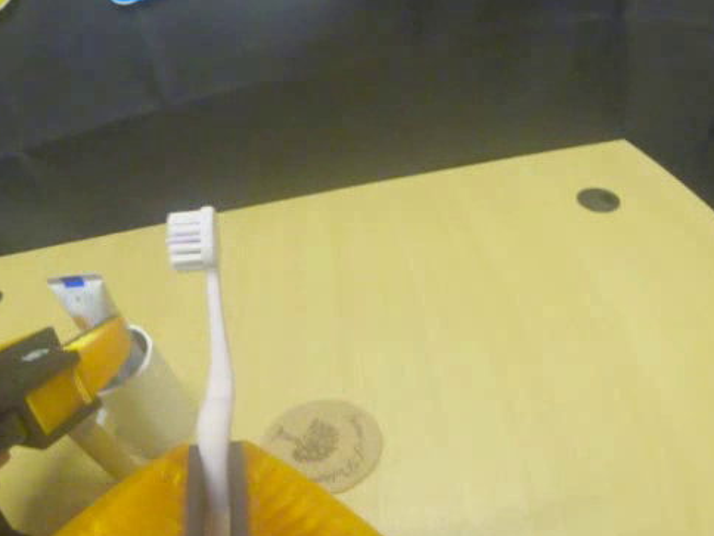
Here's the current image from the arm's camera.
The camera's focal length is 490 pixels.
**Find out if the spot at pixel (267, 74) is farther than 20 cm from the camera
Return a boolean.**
True

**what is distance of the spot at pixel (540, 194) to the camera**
57.5 cm.

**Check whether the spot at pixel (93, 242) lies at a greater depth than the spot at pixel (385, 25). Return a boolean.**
True

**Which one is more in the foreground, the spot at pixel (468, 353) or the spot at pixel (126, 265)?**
The spot at pixel (468, 353).

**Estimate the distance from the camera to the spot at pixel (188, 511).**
9.8 cm.

